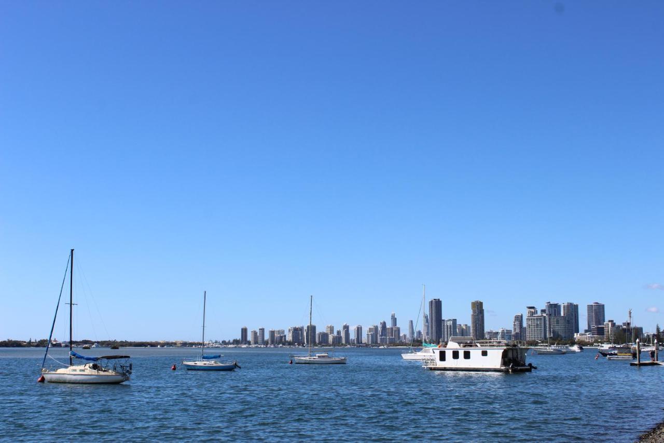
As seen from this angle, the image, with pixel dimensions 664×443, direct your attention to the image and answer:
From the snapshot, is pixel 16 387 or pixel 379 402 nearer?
pixel 379 402

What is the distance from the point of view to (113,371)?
70188 millimetres

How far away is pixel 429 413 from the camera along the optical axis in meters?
48.0

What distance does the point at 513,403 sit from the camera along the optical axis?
2138 inches

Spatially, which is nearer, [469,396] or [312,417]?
[312,417]

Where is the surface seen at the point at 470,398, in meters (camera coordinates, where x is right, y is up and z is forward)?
(13.28, -17.00, 57.88)

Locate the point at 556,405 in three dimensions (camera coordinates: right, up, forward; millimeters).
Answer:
(19915, -16309, 53344)

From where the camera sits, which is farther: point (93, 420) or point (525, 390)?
point (525, 390)

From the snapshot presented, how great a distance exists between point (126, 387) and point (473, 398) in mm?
39450

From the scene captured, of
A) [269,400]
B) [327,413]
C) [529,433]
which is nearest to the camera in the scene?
[529,433]

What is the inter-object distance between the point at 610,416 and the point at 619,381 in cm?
3603

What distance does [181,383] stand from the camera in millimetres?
78438

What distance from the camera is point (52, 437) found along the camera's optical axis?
125 ft

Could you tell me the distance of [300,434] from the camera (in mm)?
38781

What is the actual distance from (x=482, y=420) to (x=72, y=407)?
34.2m

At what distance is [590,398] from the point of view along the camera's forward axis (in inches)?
2329

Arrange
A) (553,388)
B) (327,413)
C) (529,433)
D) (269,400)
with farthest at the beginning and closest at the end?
(553,388) → (269,400) → (327,413) → (529,433)

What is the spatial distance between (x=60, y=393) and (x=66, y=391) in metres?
1.78

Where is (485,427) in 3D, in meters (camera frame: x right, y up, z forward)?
(10.59, -14.20, 41.62)

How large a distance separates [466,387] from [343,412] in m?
23.7

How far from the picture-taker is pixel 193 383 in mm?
79500

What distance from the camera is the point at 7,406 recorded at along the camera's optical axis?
5378 cm

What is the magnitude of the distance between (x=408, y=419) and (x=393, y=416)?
6.20 ft
